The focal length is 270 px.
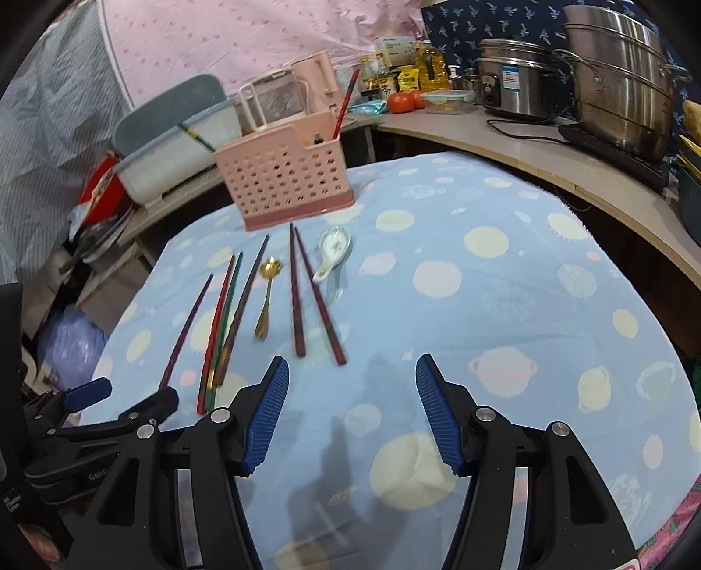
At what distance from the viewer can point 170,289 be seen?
355 millimetres

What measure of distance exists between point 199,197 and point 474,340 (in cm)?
72.2

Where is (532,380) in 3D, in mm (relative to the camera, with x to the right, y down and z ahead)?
(130, 61, 158)

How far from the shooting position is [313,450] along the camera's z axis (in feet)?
0.532

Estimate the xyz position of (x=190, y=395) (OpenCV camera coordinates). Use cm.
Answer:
(-15.3, 9.5, 21.2)

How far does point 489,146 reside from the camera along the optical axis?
41.5 cm

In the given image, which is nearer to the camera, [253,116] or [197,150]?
[197,150]

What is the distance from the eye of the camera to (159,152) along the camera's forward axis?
517mm

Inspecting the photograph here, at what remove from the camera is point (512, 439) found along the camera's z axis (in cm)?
6.1

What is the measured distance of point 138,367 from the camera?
9.90 inches

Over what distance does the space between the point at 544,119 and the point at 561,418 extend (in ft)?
2.636

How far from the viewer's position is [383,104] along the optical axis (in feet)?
2.545

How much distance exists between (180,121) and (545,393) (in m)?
1.114

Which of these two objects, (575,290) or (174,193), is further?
(174,193)

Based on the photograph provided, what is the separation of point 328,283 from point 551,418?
0.771 ft

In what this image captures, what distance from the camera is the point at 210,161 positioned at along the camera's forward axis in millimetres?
628

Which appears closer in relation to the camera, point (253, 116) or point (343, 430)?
point (343, 430)
